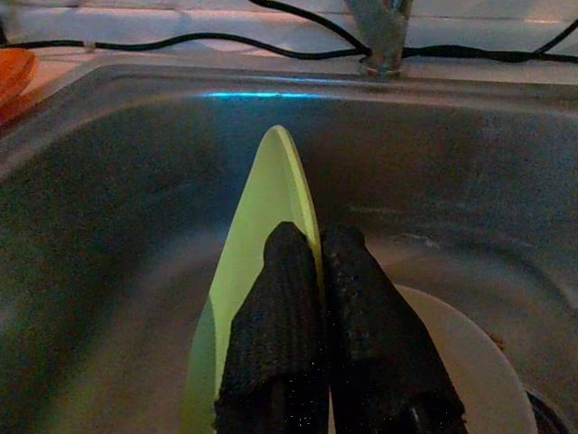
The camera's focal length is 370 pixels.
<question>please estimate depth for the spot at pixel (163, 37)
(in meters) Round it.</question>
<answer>Roughly 0.37 m.</answer>
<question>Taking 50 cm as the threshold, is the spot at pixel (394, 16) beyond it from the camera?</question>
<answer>No.</answer>
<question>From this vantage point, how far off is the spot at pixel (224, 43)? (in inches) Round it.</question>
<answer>Roughly 14 in.</answer>
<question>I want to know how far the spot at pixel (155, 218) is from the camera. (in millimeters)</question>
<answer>Roughly 323 mm.</answer>
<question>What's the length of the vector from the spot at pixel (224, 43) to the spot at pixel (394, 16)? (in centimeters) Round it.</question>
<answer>Roughly 17 cm.</answer>
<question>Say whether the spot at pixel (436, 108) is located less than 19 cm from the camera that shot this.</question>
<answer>No.</answer>
